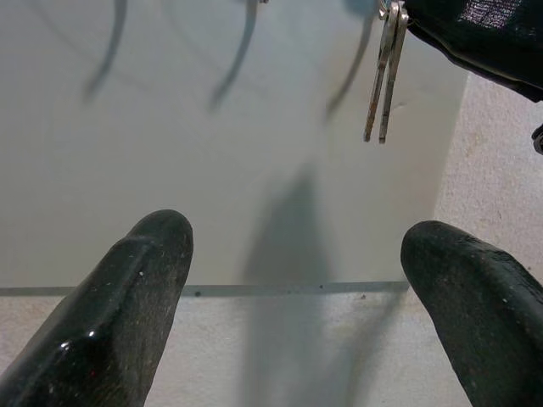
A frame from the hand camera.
The range from the camera to the point at <357, 352> is 28.0 centimetres.
From the point at <44, 203> to the point at <153, 236> it is 15.6 centimetres.
The depth of the point at <144, 387> is 7.1 centimetres.
Of the point at <153, 236> and the point at <356, 14>, the more distant from the viewpoint is the point at <356, 14>.
Between the point at <357, 352> and the point at <9, 166>, the distance is 27.0 centimetres.
The point at <44, 203> sits 19.6 centimetres from the camera.
